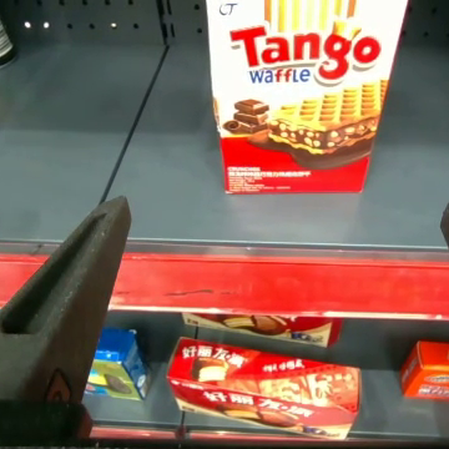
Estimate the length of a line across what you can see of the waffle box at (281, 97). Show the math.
Actual size ≈ 9.9 cm
Opposite edges: (212, 97), (384, 97)
Apparent size = 384 - 212 = 172 px
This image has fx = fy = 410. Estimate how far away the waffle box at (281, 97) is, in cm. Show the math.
Distance = focal length * actual size / apparent size = 410 * 9.9 / 172 = 23.6 cm
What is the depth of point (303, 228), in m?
0.264
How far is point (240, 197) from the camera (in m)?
0.283
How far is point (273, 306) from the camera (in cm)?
25.8
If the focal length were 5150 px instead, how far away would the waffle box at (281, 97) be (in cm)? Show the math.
Distance = focal length * actual size / apparent size = 5150 * 9.9 / 172 = 296.4 cm
